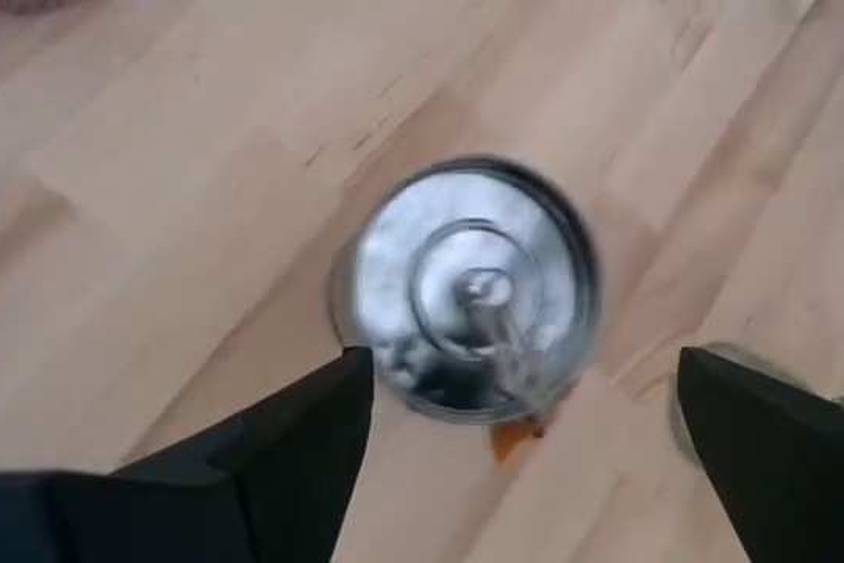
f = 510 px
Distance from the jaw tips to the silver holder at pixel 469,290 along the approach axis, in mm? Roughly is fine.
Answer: 35
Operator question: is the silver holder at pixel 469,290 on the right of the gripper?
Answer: No.
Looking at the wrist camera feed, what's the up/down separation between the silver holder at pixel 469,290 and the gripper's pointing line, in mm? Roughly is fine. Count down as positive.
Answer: -6
